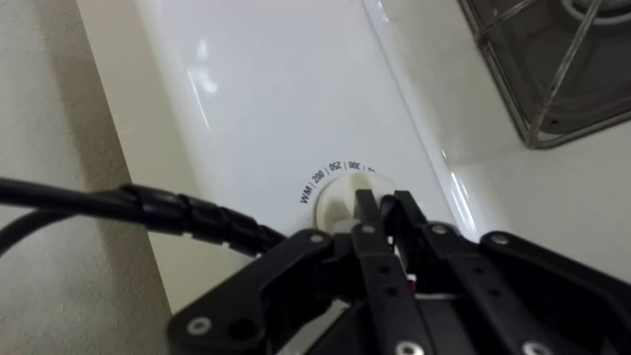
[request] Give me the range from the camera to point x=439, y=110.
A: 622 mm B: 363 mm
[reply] B
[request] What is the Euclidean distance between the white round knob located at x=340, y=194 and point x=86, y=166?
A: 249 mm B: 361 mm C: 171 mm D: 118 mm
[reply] A
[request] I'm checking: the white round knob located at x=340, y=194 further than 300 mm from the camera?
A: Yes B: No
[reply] B
